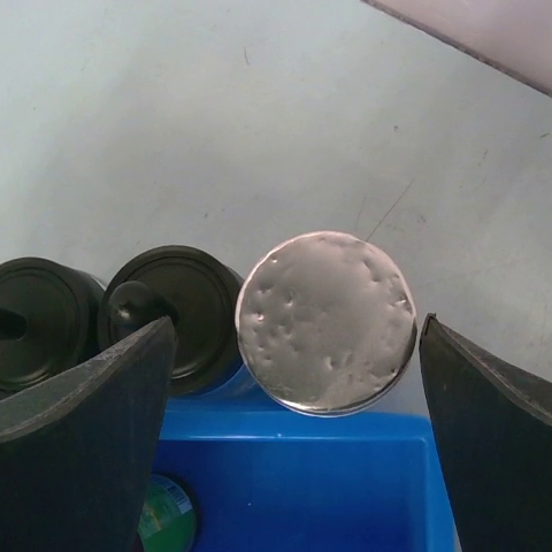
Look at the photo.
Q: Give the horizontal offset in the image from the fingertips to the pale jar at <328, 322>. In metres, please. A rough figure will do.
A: right 0.01 m
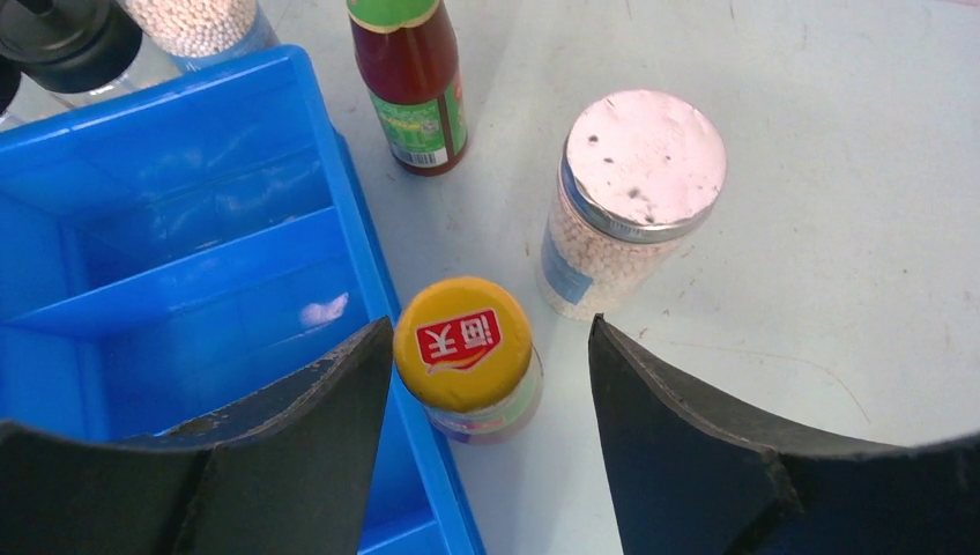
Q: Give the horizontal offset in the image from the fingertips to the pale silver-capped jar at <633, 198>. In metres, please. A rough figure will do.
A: right 0.05 m
